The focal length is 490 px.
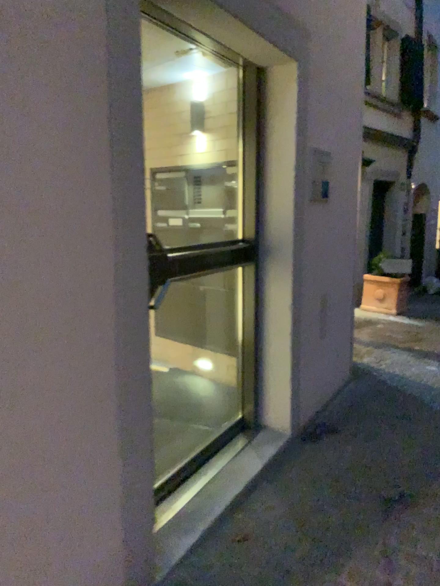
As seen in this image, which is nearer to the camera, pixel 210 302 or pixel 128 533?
pixel 128 533

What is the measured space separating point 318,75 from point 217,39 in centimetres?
100

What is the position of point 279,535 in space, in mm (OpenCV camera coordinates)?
(252, 1038, 2059)

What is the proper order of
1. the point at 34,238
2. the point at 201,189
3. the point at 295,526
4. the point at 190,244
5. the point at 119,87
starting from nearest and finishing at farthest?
the point at 34,238, the point at 119,87, the point at 295,526, the point at 190,244, the point at 201,189

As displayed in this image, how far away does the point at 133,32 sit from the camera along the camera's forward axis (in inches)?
55.9

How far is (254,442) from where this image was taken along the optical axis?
2.77 metres

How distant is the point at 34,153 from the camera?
44.6 inches

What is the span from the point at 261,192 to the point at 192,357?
175 centimetres

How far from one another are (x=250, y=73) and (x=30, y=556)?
236 centimetres

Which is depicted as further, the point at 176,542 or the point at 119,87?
the point at 176,542

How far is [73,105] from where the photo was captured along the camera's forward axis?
123 centimetres

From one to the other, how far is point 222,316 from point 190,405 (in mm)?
762

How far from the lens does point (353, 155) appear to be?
3215 mm

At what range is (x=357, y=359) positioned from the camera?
4703 mm

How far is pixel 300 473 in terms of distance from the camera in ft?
8.36

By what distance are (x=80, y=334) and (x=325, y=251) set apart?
212cm

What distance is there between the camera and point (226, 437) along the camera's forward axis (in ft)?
9.02

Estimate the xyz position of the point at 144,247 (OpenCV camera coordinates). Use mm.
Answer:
(-249, -131, 1646)

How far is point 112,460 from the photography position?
4.82 ft

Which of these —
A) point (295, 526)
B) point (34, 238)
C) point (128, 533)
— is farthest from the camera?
point (295, 526)

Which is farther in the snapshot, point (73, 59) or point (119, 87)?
point (119, 87)

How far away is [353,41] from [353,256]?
1.47 meters

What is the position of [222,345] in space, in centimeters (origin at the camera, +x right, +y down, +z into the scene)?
(2, 36, 304)
